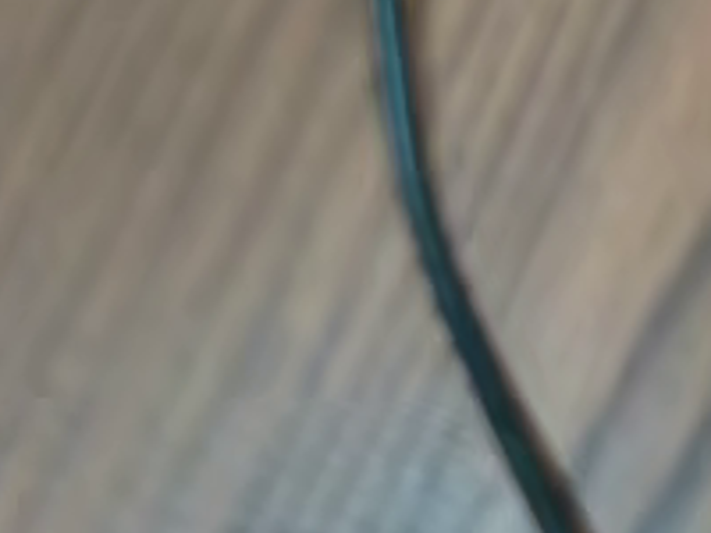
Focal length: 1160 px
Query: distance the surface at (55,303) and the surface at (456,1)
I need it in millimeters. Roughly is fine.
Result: 79mm
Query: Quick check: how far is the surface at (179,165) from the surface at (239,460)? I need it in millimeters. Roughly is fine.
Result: 49mm
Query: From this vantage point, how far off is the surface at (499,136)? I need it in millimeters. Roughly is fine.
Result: 172mm
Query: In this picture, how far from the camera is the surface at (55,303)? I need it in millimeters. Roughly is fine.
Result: 188mm
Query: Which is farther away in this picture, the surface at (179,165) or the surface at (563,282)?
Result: The surface at (179,165)
